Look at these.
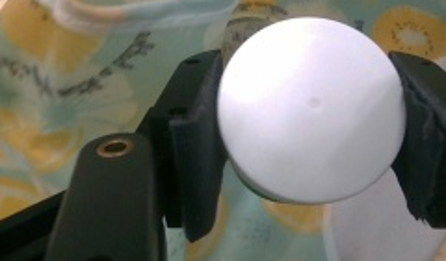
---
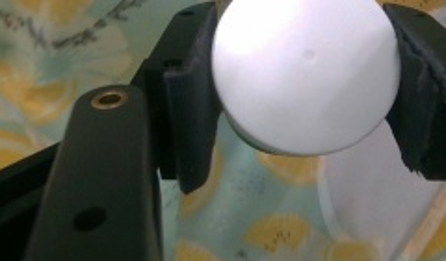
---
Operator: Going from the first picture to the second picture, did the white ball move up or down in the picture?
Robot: Up
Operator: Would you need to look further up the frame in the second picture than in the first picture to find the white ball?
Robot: Yes
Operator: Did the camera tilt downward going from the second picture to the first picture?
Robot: No
